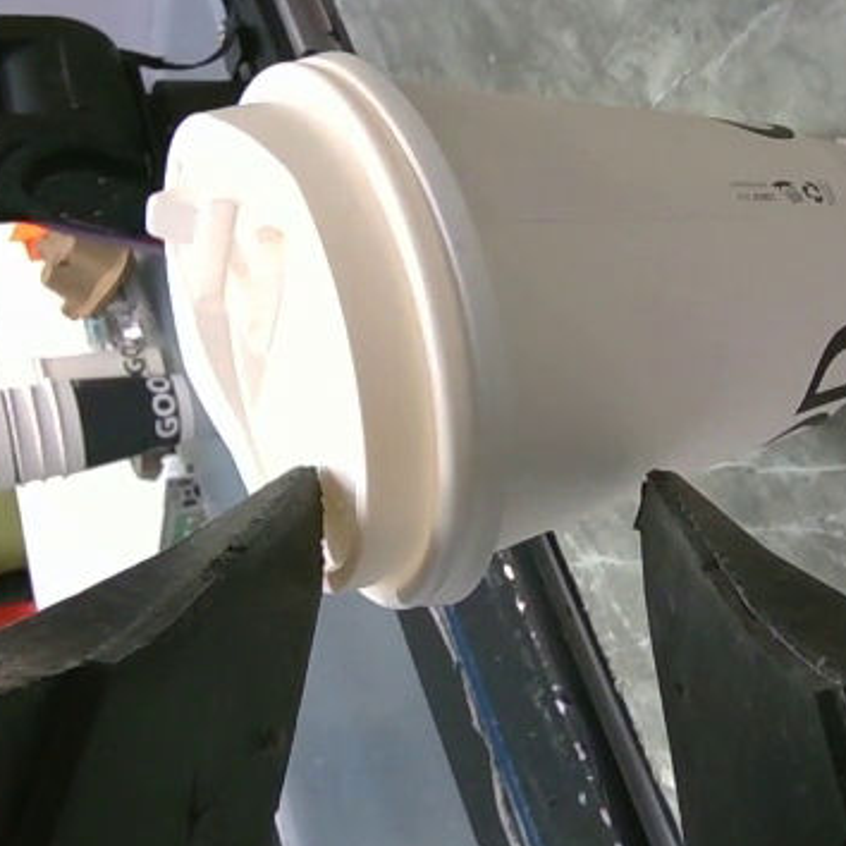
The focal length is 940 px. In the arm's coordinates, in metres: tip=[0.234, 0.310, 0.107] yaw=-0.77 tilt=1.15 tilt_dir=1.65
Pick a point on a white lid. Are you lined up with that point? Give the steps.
White lid: at (326, 335)
Where the gripper would land, going straight down: (807, 424)
Offset right in the image ~ 0.008 m (measured parallel to the ground, though from here the point appears left of the landing spot)
Offset up in the image ~ 0.028 m
Image right, in the arm's axes = (cos(yaw), sin(yaw)) = (cos(-0.77), sin(-0.77)) = (0.718, -0.696)
Image up, in the arm's axes = (-sin(yaw), cos(yaw)) = (0.696, 0.718)
Move = offset right * image right + offset up * image up = 0.008 * (0.718, -0.696) + 0.028 * (0.696, 0.718) = (0.025, 0.015) m
Target = tip + move = (0.234, 0.310) + (0.025, 0.015) = (0.259, 0.325) m
Distance to move = sqrt(0.025**2 + 0.015**2) = 0.029 m
Lined up (within 0.02 m)? 0.029 >= 0.02, so no
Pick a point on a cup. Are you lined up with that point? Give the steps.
Cup: at (486, 307)
Where the gripper would land, going straight down: (807, 424)
Offset right in the image ~ 0.022 m (measured parallel to the ground, though from here the point appears left of the landing spot)
Offset up in the image ~ 0.033 m
Image right, in the arm's axes = (cos(yaw), sin(yaw)) = (cos(-0.77), sin(-0.77)) = (0.718, -0.696)
Image up, in the arm's axes = (-sin(yaw), cos(yaw)) = (0.696, 0.718)
Move = offset right * image right + offset up * image up = 0.022 * (0.718, -0.696) + 0.033 * (0.696, 0.718) = (0.039, 0.008) m
Target = tip + move = (0.234, 0.310) + (0.039, 0.008) = (0.273, 0.318) m
Distance to move = sqrt(0.039**2 + 0.008**2) = 0.040 m
Lined up (within 0.02 m)? 0.040 >= 0.02, so no
